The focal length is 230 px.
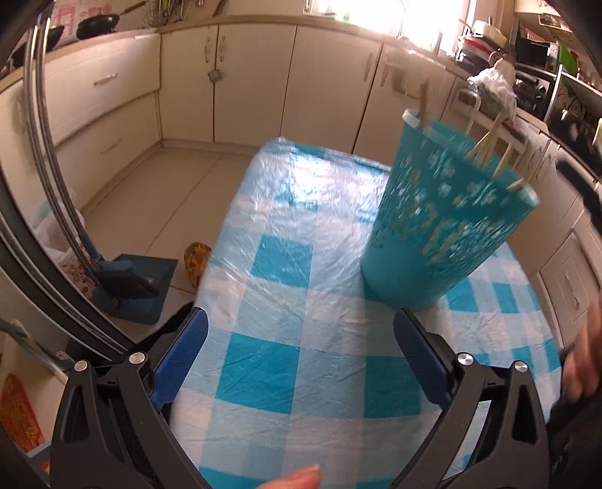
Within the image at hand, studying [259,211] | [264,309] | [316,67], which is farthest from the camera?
[316,67]

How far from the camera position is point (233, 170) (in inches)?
42.59

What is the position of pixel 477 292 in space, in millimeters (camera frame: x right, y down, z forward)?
(237, 64, 237)

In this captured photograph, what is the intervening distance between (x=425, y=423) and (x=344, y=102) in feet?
3.596

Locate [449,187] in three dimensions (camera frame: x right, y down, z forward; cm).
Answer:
(9.0, -3.5, 11.5)

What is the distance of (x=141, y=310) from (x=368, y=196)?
593 millimetres

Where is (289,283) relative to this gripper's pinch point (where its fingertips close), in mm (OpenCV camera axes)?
(-8, 0, 80)

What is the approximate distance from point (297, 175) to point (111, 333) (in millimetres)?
424

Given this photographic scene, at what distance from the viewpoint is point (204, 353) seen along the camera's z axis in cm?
15.1

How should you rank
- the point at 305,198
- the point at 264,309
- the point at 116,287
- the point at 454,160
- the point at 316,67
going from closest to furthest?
the point at 454,160
the point at 264,309
the point at 305,198
the point at 116,287
the point at 316,67

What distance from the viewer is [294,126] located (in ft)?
3.335

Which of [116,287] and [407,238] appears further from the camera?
[116,287]

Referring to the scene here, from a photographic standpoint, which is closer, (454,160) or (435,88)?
(454,160)

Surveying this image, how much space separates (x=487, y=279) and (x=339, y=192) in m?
0.261

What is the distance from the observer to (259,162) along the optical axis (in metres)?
0.338

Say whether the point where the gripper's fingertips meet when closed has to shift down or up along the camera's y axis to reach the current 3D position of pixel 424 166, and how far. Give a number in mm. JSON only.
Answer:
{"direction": "up", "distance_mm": 84}

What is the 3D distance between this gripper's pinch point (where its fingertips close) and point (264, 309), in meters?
0.067

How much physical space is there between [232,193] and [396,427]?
98.2 centimetres

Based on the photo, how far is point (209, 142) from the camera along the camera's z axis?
113.3 cm

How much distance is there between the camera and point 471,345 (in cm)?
18.5

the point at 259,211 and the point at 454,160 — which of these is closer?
the point at 454,160

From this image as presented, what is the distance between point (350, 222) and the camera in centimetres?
28.3

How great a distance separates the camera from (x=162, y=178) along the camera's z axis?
97.7 centimetres

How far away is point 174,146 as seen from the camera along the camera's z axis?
3.807 ft

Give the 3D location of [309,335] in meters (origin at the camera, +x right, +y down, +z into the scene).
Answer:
(0.008, 0.074, 0.179)

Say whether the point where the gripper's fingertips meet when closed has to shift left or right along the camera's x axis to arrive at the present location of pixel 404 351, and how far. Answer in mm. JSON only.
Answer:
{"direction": "right", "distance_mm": 51}

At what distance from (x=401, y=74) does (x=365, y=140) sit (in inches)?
15.16
